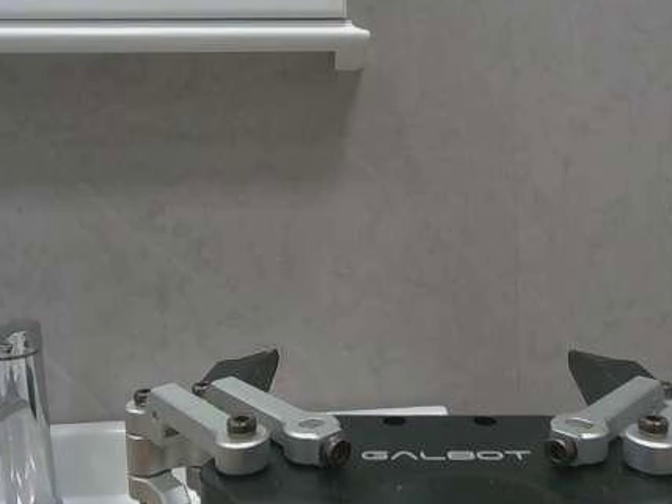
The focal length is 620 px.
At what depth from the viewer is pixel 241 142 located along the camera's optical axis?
24.80 inches

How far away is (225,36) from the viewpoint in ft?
1.636

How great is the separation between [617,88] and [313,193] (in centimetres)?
33.2

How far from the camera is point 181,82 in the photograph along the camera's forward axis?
0.624 m

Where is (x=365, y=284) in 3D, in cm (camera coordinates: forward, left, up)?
(65.0, -3.1, -3.4)

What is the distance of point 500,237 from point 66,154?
0.450 meters

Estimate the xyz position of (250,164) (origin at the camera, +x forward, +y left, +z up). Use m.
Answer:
(0.633, 0.086, 0.090)

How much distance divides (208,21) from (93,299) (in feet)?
1.038

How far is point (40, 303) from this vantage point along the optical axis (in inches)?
25.88

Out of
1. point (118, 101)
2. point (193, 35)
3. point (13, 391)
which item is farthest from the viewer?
point (118, 101)

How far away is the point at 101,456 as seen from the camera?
0.642 meters

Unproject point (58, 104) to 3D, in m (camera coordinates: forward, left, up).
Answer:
(0.635, 0.277, 0.149)

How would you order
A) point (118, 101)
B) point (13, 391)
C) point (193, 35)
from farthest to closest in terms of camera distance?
point (118, 101), point (13, 391), point (193, 35)

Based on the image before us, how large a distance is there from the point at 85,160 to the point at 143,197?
2.67 inches

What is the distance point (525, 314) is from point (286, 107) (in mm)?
332

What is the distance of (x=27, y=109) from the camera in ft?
2.086

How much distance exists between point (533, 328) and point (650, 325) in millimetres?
126

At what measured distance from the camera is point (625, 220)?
620mm

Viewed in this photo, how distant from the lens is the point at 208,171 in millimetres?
637

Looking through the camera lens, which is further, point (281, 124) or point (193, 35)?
point (281, 124)

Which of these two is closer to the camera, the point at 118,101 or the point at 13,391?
the point at 13,391

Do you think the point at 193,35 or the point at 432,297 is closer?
the point at 193,35

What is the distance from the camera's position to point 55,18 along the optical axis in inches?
19.89
